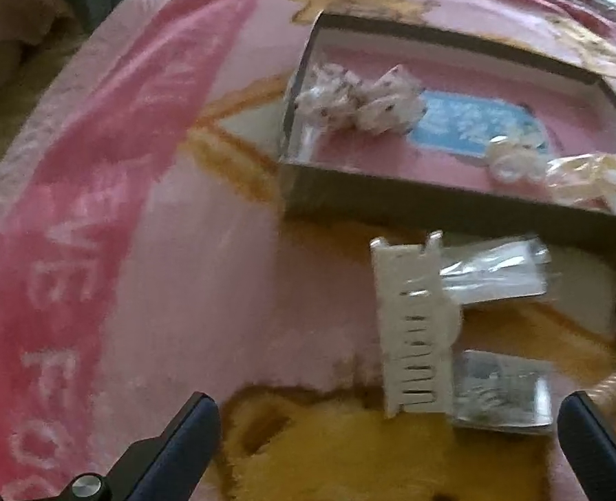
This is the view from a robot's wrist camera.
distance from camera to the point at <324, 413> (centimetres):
17
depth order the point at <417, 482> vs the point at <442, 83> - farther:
point at <442, 83>
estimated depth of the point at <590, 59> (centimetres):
46
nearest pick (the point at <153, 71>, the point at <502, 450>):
point at <502, 450>
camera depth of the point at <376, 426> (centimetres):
17
